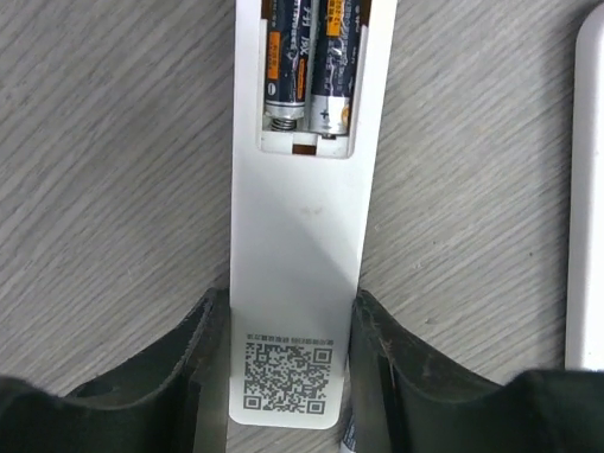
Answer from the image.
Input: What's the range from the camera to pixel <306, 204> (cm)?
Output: I'd say 11.9 centimeters.
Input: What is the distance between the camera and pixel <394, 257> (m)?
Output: 0.146 meters.
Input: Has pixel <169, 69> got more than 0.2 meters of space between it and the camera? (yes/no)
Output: no
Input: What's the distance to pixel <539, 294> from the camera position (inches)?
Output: 5.9 inches from the camera.
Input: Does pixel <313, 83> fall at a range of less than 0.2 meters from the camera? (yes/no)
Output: yes
